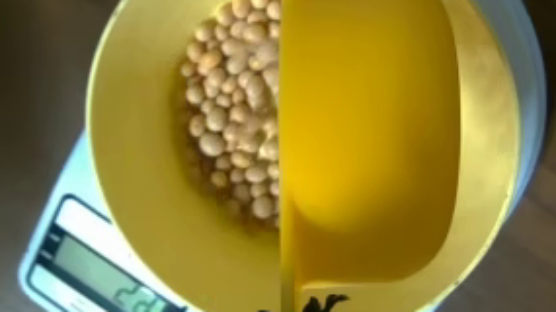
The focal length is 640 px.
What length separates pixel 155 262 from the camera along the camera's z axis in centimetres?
18.8

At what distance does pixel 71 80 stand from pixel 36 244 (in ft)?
0.23

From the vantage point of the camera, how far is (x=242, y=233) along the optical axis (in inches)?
8.22

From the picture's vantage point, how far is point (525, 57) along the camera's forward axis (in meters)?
0.20

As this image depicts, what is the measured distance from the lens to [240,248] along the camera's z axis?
206 mm

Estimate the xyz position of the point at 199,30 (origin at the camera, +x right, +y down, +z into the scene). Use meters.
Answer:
(-0.024, -0.039, 0.195)

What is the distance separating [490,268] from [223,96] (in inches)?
5.09

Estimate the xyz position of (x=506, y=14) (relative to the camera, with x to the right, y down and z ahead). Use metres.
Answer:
(0.070, -0.043, 0.194)

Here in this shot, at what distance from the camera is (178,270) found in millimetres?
191

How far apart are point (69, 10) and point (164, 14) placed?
9.8 cm

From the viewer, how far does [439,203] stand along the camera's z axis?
104mm

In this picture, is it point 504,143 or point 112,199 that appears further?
point 112,199

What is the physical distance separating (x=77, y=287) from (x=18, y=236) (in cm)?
4.4

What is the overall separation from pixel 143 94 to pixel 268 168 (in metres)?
0.05

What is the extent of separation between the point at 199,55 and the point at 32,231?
143 millimetres

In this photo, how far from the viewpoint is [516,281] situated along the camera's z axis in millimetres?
250

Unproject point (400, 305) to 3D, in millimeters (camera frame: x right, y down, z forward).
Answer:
(34, 41, 176)

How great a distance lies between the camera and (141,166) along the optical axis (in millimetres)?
195

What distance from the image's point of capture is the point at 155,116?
0.20 metres
